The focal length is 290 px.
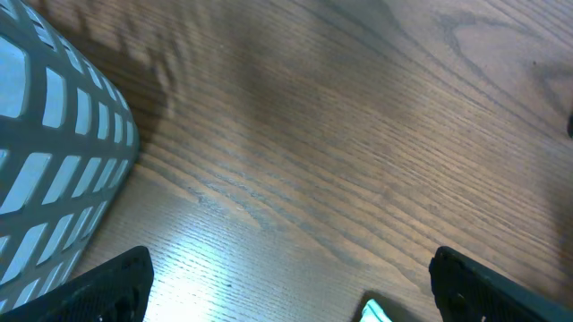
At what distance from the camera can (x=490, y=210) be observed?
0.283 meters

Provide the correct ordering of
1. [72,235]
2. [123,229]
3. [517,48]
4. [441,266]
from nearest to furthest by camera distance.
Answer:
1. [441,266]
2. [72,235]
3. [123,229]
4. [517,48]

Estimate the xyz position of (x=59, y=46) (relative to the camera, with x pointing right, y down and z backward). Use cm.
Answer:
(-9.6, -4.8, -12.0)

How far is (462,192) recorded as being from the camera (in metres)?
0.280

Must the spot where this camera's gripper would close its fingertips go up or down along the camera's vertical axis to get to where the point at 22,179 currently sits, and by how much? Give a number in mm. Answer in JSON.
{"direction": "up", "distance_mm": 27}

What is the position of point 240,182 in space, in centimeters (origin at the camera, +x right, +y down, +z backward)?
(-4.3, 1.8, -25.5)

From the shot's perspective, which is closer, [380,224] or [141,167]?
[141,167]

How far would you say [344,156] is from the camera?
0.877 feet

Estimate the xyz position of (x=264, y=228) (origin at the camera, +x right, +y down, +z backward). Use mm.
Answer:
(-22, 59, -256)

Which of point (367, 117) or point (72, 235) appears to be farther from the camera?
point (367, 117)

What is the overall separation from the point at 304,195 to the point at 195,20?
18.4cm

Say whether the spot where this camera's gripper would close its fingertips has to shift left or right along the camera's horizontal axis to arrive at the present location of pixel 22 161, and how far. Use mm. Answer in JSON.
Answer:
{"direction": "left", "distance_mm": 91}

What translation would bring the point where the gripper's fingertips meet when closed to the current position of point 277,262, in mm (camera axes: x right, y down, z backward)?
(-9, 55, -161)

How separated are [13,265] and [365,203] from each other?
238 millimetres

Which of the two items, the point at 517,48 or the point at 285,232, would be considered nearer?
the point at 285,232

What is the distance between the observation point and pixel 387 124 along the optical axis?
0.274 meters

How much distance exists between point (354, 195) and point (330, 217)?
0.100 ft

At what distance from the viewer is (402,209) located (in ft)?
0.893

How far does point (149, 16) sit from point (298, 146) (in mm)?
173

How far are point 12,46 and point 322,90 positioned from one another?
214 mm

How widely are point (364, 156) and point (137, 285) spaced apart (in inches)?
8.61

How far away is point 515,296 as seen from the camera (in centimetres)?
6.2

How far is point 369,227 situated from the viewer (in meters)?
0.268

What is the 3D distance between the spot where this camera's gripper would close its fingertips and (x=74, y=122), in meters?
0.108

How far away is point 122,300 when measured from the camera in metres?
0.085

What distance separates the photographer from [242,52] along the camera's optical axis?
0.260 metres

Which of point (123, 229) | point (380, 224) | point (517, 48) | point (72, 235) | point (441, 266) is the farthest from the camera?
point (517, 48)
